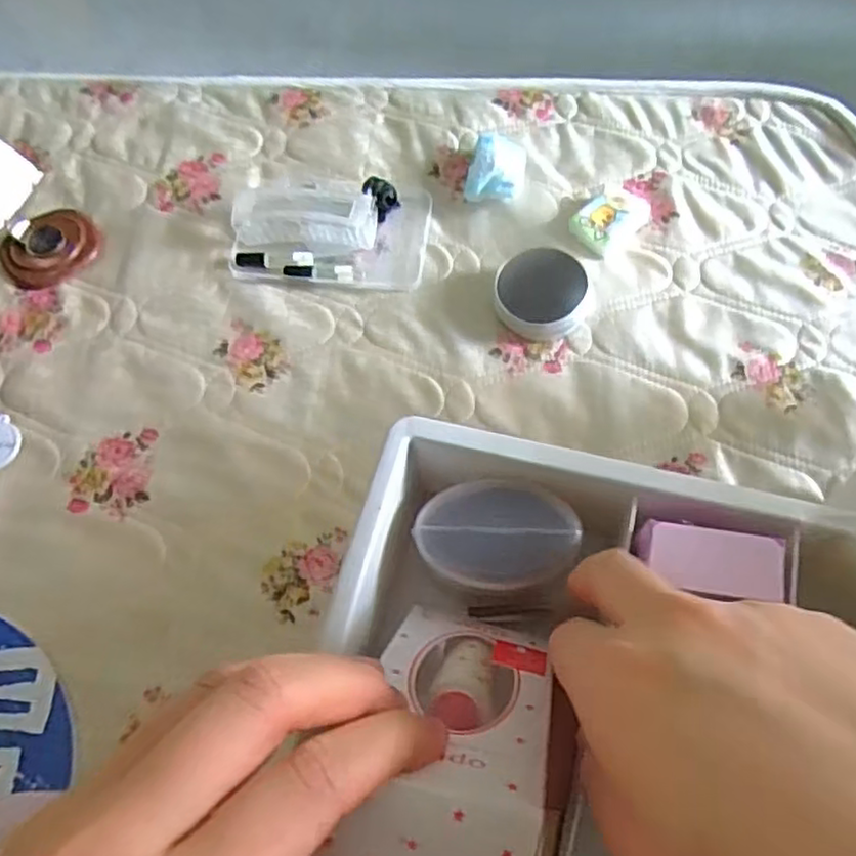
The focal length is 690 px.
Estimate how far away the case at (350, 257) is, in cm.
63.4
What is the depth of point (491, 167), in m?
0.649
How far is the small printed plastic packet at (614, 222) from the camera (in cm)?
64.2
